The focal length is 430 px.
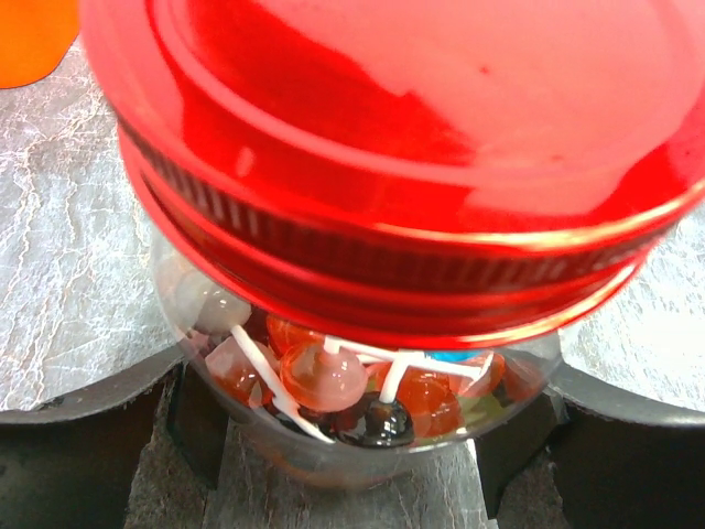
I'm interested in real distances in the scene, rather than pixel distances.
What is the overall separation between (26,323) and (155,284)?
0.044 metres

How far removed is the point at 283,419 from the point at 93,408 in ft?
0.101

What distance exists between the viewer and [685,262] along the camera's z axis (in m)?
0.194

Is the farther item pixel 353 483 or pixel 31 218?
pixel 31 218

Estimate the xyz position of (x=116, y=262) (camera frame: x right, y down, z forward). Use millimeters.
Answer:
(-93, -1, 165)

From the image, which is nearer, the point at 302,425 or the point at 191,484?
the point at 302,425

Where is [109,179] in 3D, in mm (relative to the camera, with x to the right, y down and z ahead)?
(-107, -37, 185)

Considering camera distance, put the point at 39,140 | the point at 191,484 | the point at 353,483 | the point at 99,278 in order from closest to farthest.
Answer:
1. the point at 191,484
2. the point at 353,483
3. the point at 99,278
4. the point at 39,140

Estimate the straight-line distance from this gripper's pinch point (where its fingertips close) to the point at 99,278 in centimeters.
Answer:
9.8

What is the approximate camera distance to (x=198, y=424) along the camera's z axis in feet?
0.332

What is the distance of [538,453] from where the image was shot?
0.280 ft

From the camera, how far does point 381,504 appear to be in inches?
5.22

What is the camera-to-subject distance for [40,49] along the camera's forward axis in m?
0.209

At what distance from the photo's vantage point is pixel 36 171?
7.20 inches

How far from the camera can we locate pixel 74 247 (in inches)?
6.56

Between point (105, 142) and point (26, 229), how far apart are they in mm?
52

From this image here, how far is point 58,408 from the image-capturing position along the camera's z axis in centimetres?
6.7

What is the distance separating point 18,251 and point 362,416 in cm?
16.1

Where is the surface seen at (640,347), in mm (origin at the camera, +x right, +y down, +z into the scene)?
(112, 32, 170)

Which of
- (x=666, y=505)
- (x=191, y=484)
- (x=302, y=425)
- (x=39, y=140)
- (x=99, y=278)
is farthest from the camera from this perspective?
(x=39, y=140)

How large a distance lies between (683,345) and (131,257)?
222mm

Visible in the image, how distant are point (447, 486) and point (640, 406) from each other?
0.277ft

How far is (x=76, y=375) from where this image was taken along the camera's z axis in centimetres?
14.3

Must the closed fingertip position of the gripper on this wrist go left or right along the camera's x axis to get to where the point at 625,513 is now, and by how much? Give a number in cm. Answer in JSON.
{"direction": "right", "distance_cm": 4.0}

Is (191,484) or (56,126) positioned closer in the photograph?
(191,484)

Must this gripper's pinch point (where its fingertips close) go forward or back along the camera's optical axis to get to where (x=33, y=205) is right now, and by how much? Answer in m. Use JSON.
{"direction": "forward", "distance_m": 0.025}

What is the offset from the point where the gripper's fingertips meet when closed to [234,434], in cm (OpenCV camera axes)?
(-3.9, 3.6, -1.0)
